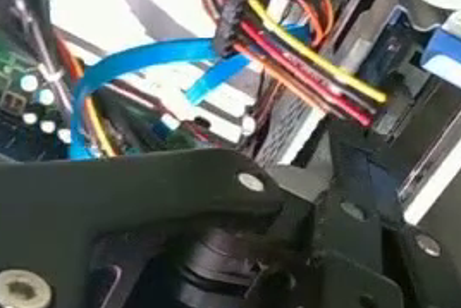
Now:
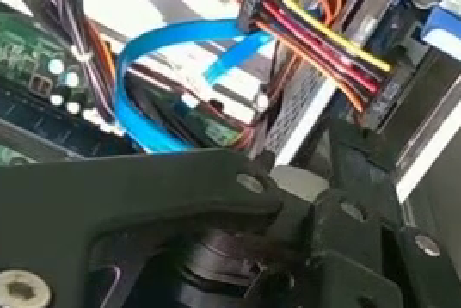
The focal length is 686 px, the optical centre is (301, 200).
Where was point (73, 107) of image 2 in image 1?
[47, 126]
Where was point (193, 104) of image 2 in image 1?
[174, 125]
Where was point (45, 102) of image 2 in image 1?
[18, 120]
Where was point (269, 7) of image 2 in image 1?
[247, 28]
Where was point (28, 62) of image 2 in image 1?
out of view
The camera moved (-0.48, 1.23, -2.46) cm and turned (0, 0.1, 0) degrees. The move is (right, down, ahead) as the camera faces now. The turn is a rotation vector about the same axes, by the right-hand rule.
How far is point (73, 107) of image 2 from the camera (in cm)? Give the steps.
In image 1: (47, 126)
Lens distortion: small
Without the rotation = (47, 126) rotated by (0, -0.1, 0) degrees = (46, 126)
Disparity in x = 46 - 73 = -27 px
Pixels from centre = 46 - 301 = -255 px
Depth = (focal length * move right - pixels from centre * move ahead) / disparity = (686 * (-0.48) - (-255) * (-2.46)) / (-27) = (-329.28 - 627.3) / (-27) = -956.58 / (-27) = 35.4 cm
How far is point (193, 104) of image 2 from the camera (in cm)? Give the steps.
In image 1: (174, 125)
Lens distortion: small
Without the rotation = (174, 125) rotated by (0, -0.1, 0) degrees = (173, 125)
Disparity in y = 125 - 104 = 21 px
Pixels from centre = 125 - 200 = -75 px
Depth = (focal length * move down - pixels from centre * move ahead) / disparity = (686 * 1.23 - (-75) * (-2.46)) / 21 = (843.78 - 184.5) / 21 = 659.28 / 21 = 31.4 cm
